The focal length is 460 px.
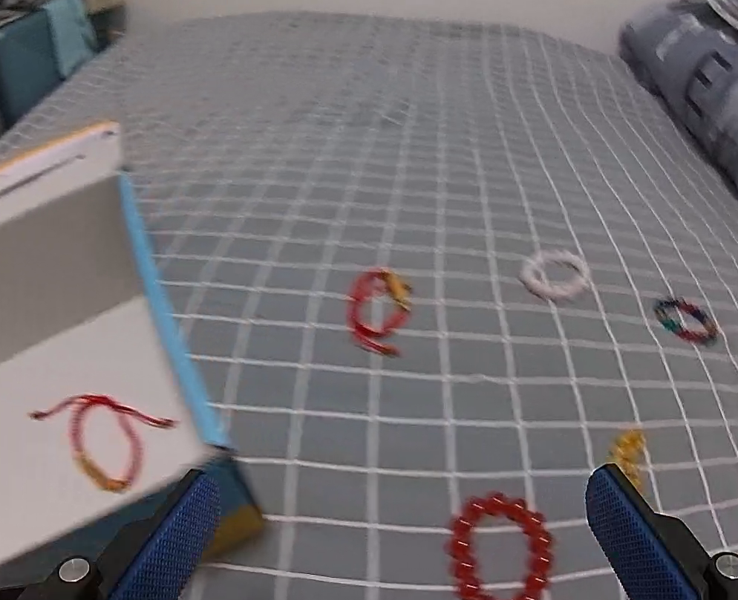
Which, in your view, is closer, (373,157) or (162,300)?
(162,300)

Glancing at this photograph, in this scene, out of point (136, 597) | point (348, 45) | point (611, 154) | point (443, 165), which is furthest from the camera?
point (348, 45)

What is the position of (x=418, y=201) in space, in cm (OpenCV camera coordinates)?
(5.3, -10.9, 49.3)

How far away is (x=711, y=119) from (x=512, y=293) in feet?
2.328

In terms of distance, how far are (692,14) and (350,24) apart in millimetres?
840

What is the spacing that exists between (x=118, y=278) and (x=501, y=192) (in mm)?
421

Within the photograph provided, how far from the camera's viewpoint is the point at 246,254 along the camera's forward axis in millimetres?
407

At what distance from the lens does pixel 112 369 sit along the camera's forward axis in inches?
11.95

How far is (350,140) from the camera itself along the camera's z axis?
1.997 ft

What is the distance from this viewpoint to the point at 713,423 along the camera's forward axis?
0.286m

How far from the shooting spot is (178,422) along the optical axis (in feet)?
0.918

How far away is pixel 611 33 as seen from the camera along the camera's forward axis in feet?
3.213

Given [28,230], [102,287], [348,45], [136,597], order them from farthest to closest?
[348,45]
[102,287]
[28,230]
[136,597]

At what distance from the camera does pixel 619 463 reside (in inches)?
10.33

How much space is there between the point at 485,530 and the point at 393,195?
0.365 m

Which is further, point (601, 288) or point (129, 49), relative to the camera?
point (129, 49)

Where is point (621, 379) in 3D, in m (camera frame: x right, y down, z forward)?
(0.198, 0.059, 0.317)

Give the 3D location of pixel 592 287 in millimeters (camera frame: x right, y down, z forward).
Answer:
(209, -15, 395)

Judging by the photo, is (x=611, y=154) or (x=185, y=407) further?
(x=611, y=154)

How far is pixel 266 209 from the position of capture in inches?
18.38

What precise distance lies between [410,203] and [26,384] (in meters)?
0.411

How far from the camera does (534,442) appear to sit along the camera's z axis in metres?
0.279

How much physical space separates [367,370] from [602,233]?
0.334 m
